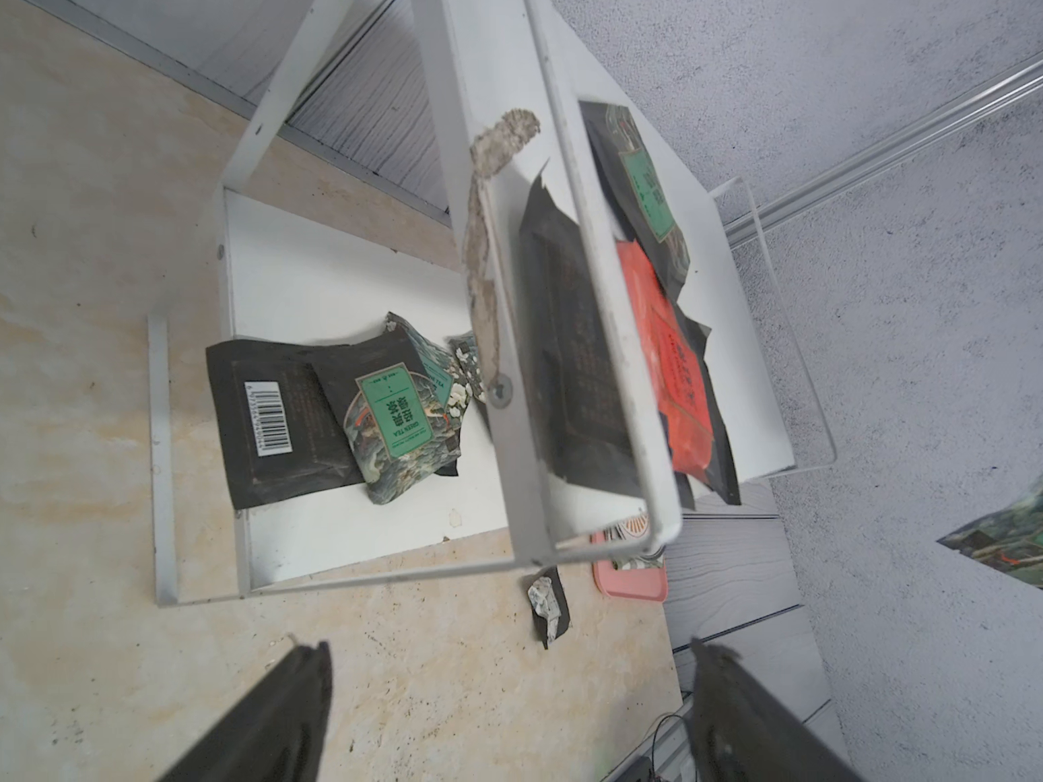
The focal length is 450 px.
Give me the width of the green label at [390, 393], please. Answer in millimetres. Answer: It's about 31 millimeters across.
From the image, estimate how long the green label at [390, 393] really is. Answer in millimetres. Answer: I'd guess 49 millimeters.
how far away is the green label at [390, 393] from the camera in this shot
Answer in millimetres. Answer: 272 millimeters from the camera.
